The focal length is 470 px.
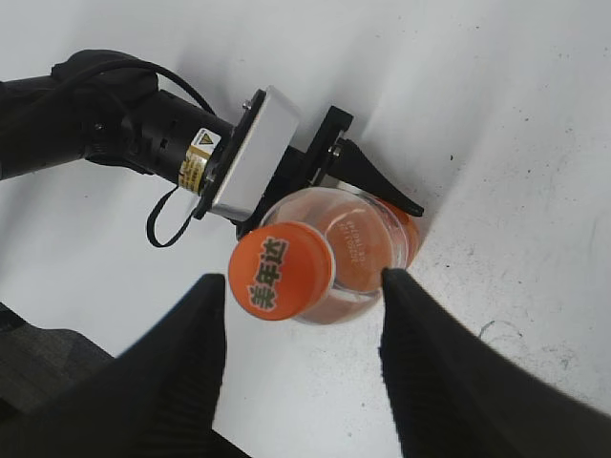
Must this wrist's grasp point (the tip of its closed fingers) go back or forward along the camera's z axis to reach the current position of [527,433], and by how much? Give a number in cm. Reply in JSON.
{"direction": "back", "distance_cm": 6.3}

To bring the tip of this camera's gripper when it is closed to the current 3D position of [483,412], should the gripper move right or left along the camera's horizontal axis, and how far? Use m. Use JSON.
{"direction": "right", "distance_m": 0.025}

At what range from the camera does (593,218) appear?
1.058ft

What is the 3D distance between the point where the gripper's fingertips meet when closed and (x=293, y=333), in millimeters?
282

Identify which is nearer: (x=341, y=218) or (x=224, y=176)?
(x=341, y=218)

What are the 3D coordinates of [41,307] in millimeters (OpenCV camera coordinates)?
(-268, 97, 476)

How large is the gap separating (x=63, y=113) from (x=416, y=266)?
26.5cm

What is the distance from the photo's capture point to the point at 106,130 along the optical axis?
0.308 meters

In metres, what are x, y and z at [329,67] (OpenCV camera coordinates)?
(0.018, -0.117, 0.380)

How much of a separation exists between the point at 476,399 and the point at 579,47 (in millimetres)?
334

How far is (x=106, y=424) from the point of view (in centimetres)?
6.2

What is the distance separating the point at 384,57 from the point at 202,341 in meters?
0.318

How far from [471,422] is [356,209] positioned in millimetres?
126

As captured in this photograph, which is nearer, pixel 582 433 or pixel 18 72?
pixel 582 433

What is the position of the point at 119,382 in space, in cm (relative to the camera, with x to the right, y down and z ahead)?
(-2.9, 2.6, 7.3)

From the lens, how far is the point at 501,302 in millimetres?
342

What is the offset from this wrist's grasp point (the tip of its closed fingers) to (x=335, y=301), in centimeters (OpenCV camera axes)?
(1.1, 0.6, 4.2)

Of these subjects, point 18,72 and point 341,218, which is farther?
point 18,72

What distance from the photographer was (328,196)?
188mm

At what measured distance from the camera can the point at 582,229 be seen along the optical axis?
12.78 inches

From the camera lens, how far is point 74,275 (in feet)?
1.515

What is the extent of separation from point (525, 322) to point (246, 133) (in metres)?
0.242

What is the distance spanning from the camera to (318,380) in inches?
15.20

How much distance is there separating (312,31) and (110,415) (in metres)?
0.366

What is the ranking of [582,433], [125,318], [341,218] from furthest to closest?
[125,318] > [341,218] > [582,433]

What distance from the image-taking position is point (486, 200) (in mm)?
344

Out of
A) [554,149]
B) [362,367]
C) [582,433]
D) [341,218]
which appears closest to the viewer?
[582,433]
